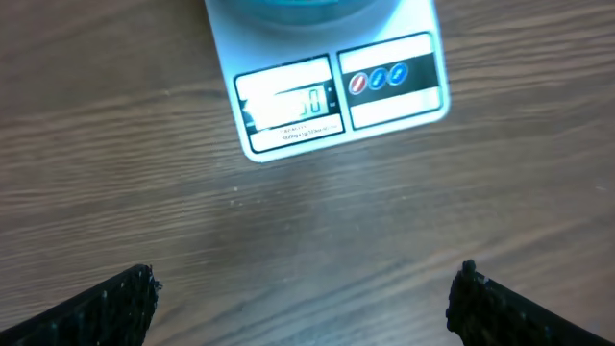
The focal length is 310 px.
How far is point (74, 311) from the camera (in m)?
0.07
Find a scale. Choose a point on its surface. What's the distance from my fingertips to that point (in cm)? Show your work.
Where the fingertips would meet: pixel (305, 284), depth: about 9.5 cm
Scale: pixel (333, 68), depth: about 21.6 cm
Forward = object depth - fingertip depth = 21.6 - 9.5 = 12.1 cm
Right of the fingertips: about 1.8 cm
Down from the fingertips: about -10.6 cm
Total distance = sqrt(forward^2 + right^2 + down^2) = sqrt(12.1^2 + 1.8^2 + (-10.6)^2) = 16.2 cm
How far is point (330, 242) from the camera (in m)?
0.24
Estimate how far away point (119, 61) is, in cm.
23.2
